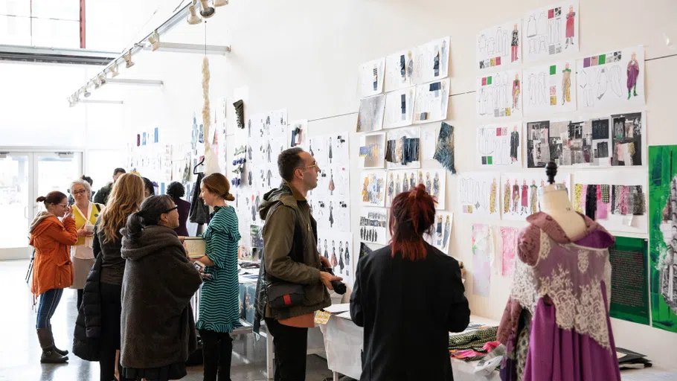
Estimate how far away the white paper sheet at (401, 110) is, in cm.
482.0
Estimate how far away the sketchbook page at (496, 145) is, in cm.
396.3
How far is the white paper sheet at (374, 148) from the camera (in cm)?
515.2
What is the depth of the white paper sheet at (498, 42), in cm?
396.5
